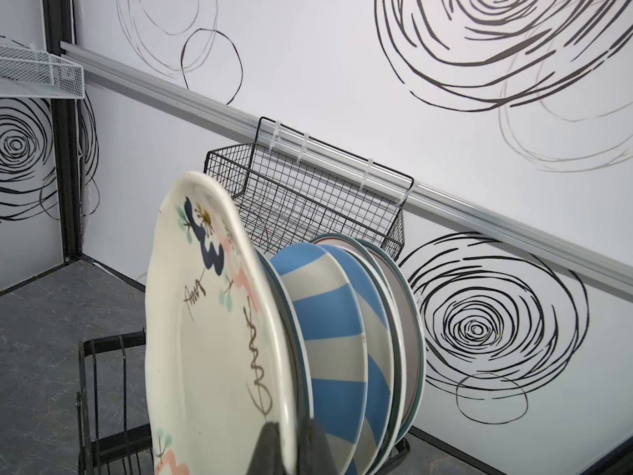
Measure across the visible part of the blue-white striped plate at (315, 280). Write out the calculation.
Actual size ≈ 14.7 cm
Opposite edges: (303, 243), (358, 438)
Size in pixels = √((358 − 303)² + (438 − 243)²) = 203 px
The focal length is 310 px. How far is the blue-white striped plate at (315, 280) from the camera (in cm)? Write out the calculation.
Distance from the camera = focal length × actual size ÷ size in pixels = 310 × 14.7 ÷ 203 = 22.4 cm
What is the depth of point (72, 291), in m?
0.657
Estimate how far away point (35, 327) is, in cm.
56.4
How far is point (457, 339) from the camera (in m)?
0.571
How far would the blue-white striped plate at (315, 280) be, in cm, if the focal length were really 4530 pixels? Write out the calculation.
Distance from the camera = focal length × actual size ÷ size in pixels = 4530 × 14.7 ÷ 203 = 328.0 cm
